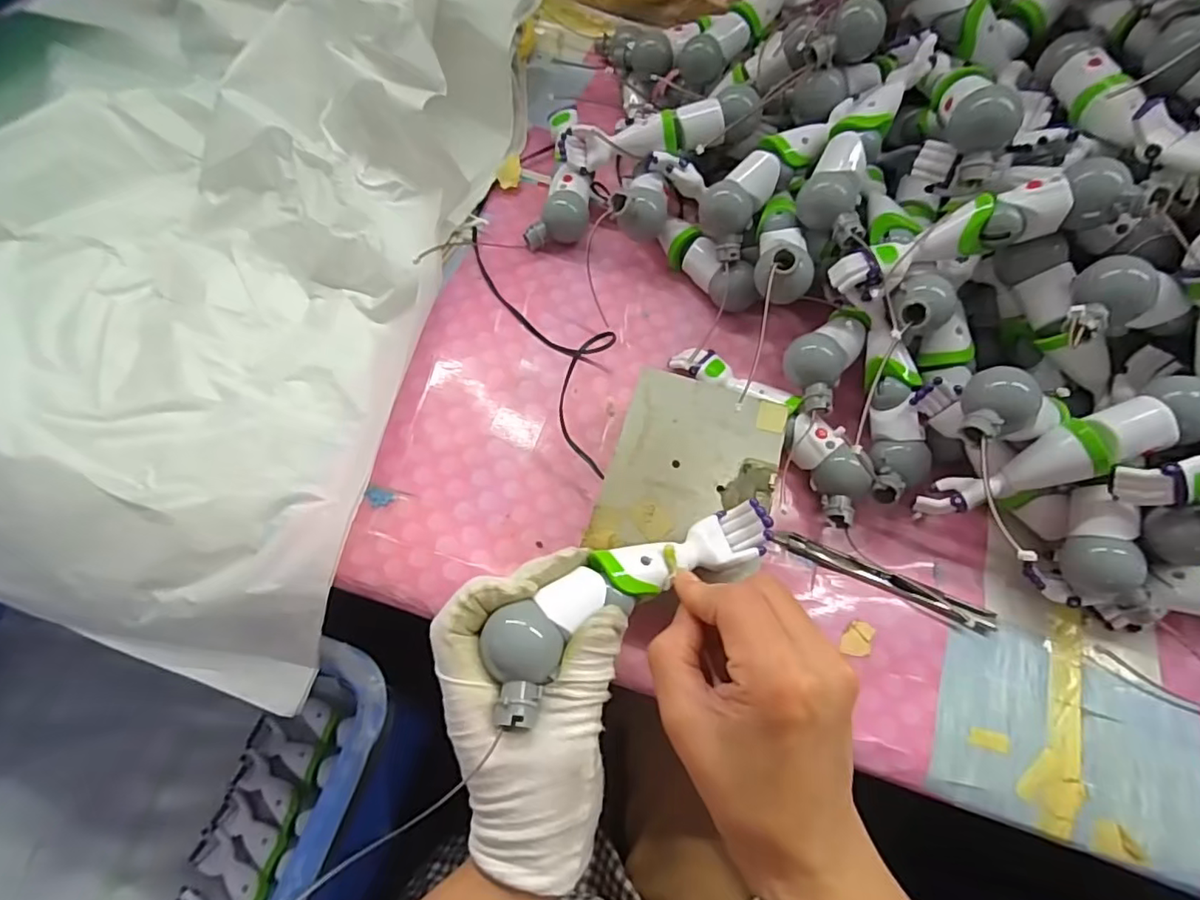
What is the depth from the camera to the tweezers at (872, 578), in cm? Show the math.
Edges: (770, 532), (995, 627)
Actual size across the view ≈ 14.6 cm
Size in pixels = √((995 - 770)² + (627 - 532)²) = 244 px
Focal length ≈ 590 px
Distance = focal length · actual size / size in pixels = 590 · 14.6 / 244 = 35.3 cm
